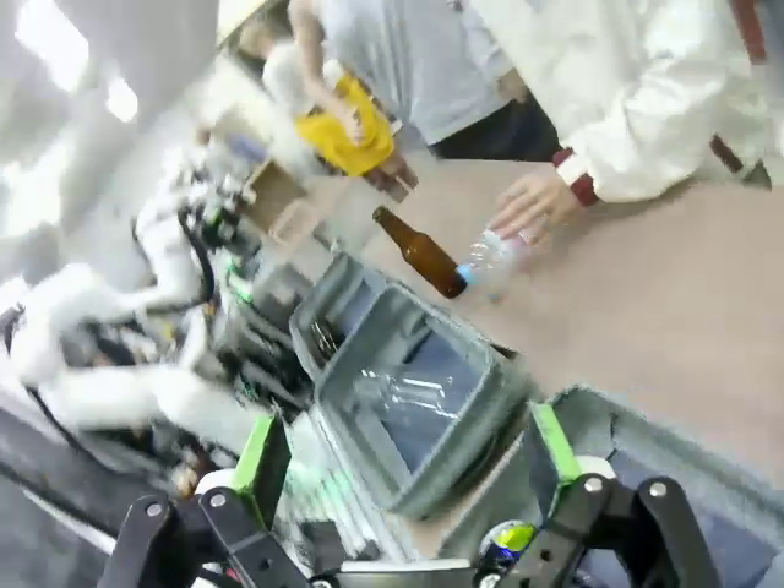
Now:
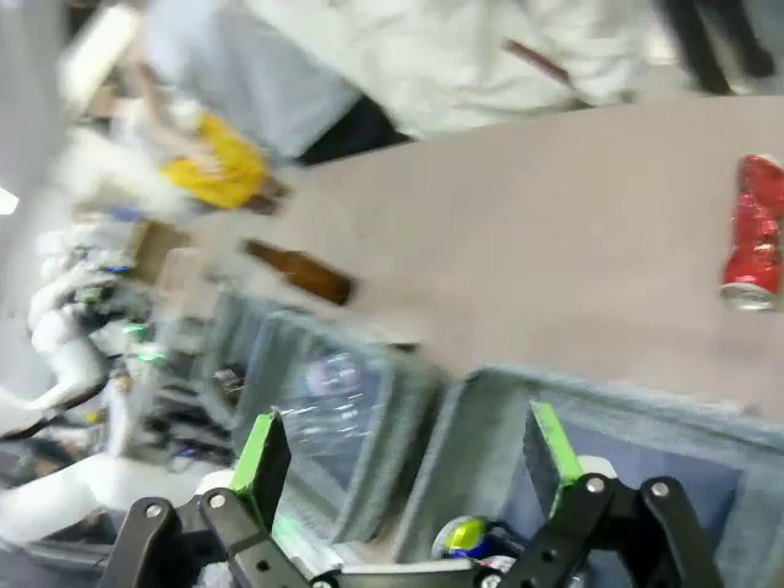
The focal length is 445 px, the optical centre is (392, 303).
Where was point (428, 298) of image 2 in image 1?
[538, 311]
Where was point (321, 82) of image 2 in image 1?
[478, 81]
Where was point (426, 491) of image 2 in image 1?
[493, 486]
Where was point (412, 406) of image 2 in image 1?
[498, 404]
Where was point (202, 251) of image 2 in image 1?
[318, 210]
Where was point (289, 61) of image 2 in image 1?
[452, 51]
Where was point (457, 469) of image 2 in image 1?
[525, 475]
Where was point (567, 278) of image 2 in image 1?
[673, 328]
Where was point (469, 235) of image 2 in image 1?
[592, 263]
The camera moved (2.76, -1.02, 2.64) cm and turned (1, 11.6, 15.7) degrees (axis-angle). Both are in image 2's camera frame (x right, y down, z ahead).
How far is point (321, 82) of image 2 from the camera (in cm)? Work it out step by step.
In image 1: (478, 81)
Lens distortion: too large to triangulate
Estimated depth ≈ 93.9 cm
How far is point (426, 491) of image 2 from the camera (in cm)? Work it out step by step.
In image 1: (493, 486)
Lens distortion: too large to triangulate
Estimated depth ≈ 35.6 cm
